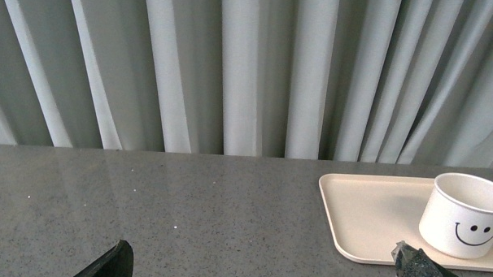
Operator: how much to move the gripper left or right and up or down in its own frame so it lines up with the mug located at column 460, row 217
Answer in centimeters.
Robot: The gripper should go 26.7cm right and 15.8cm down.
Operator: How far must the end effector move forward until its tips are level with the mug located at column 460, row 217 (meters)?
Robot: Estimated 0.238m.
